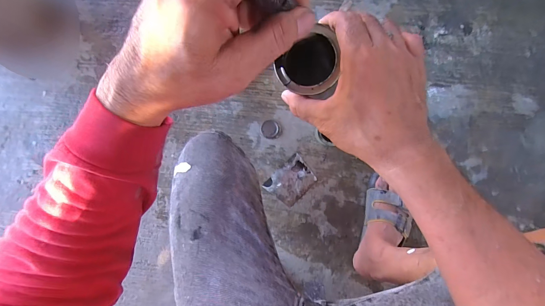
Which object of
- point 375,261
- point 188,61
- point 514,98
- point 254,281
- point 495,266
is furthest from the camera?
point 514,98

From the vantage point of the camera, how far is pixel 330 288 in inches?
27.53

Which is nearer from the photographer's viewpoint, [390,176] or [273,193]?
[390,176]

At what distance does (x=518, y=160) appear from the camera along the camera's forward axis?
0.649 meters

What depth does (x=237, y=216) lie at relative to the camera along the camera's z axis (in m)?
0.467

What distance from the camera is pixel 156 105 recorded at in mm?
180

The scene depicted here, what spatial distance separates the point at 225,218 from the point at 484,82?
66.7cm

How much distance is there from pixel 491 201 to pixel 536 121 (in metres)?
0.206

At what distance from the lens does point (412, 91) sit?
0.226 metres

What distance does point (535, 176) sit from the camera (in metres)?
0.648

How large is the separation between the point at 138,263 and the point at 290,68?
703 millimetres

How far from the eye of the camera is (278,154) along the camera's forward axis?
0.713 meters

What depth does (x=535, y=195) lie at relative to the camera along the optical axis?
2.139 ft

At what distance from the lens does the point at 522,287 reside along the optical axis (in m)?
0.197

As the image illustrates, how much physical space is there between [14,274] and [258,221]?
0.319 metres

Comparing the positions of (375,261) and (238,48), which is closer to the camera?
(238,48)

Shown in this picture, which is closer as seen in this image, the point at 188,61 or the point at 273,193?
the point at 188,61

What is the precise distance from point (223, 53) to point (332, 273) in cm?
66.7

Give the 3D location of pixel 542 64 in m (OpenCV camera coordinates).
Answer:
(0.615, -0.203, 0.642)

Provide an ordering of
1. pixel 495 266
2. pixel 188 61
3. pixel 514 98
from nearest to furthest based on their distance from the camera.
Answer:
pixel 188 61 → pixel 495 266 → pixel 514 98

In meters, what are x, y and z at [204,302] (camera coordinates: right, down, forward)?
(-0.101, 0.223, 0.420)

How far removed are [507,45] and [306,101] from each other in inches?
26.56

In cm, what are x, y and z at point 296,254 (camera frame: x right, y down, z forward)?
(6.0, 25.5, 70.9)
